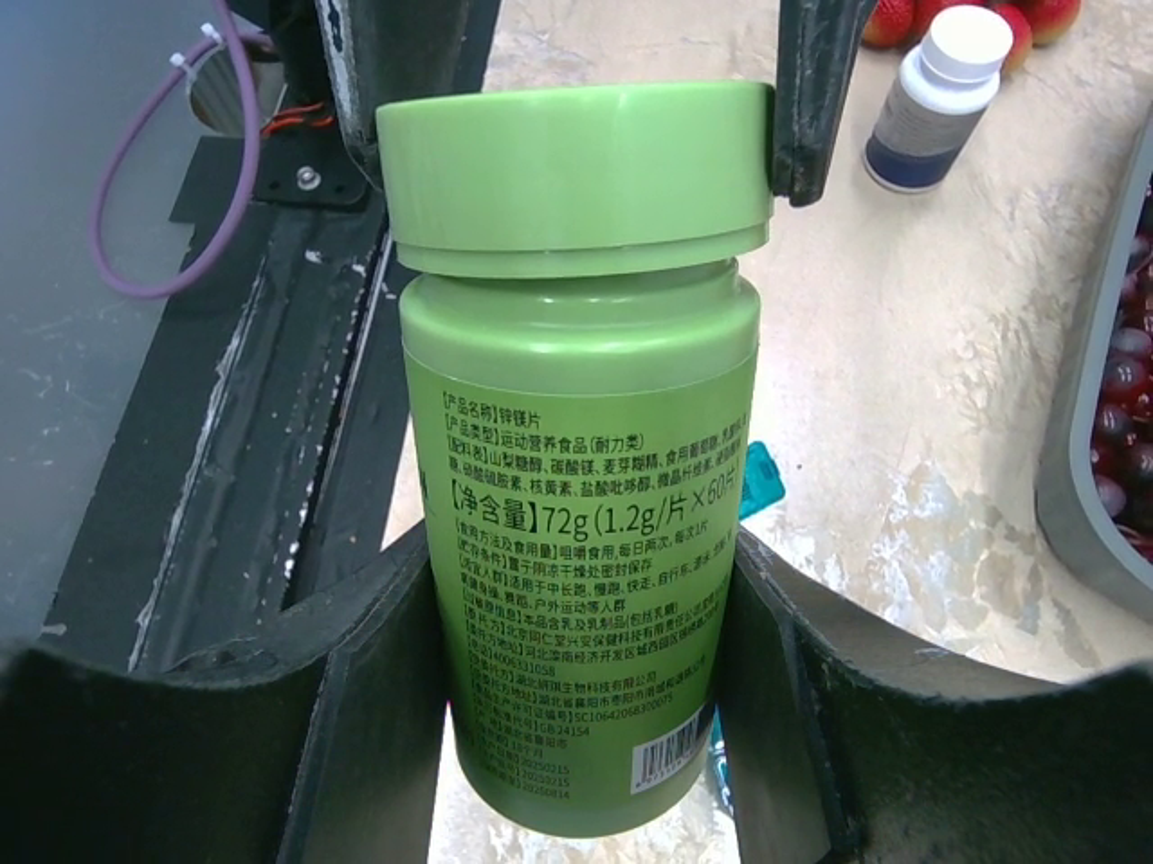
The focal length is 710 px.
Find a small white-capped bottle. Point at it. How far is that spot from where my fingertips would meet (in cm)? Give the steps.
Where the fingertips would meet: pixel (583, 528), depth ≈ 14.9 cm
Small white-capped bottle: pixel (939, 94), depth ≈ 35.3 cm
Ahead = object depth - fingertip depth = 35.3 - 14.9 = 20.4 cm
Right of the fingertips ≈ 17.7 cm
Down from the fingertips ≈ -19.4 cm
Distance = √(ahead² + right² + down²) = √(20.4² + 17.7² + (-19.4)²) = 33.3 cm
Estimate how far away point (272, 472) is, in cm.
36.1
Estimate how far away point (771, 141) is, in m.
0.08
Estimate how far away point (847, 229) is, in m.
0.41
